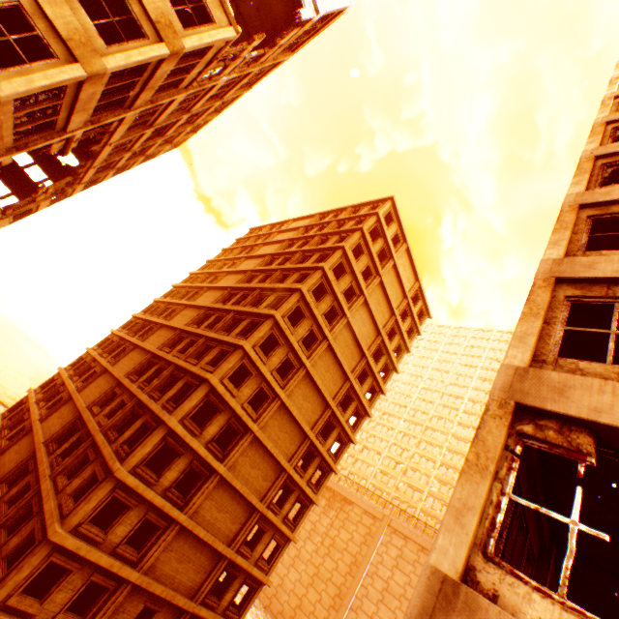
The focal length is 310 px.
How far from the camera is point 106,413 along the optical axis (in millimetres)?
21094

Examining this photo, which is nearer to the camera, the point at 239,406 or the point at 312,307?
the point at 239,406

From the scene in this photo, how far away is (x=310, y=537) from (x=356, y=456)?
2019cm

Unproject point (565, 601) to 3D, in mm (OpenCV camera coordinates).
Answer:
(2375, 2707, 2873)

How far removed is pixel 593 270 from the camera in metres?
5.59

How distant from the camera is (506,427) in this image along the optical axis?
4.14 meters

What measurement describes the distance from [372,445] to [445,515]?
67706 mm

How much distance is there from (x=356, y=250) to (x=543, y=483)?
83.7 ft

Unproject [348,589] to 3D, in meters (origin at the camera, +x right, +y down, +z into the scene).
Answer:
(5.06, 36.16, 39.97)

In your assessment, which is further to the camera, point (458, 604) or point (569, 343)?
point (569, 343)

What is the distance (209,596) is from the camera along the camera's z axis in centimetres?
1948

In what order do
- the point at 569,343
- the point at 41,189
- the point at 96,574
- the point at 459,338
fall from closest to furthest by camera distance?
the point at 569,343
the point at 96,574
the point at 41,189
the point at 459,338

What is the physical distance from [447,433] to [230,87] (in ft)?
211

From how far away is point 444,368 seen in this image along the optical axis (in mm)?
72688

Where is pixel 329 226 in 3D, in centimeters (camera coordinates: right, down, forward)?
(205, -857, 3206)

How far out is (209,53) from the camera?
13.0 m

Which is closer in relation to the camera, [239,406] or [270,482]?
[239,406]

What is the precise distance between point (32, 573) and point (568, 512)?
20.1m

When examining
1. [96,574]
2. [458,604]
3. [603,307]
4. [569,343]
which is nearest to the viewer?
[458,604]

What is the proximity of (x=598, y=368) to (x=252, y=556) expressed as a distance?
83.2ft

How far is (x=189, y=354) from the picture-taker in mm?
22500

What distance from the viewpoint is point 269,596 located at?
43.5m

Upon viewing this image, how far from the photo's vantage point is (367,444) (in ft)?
216
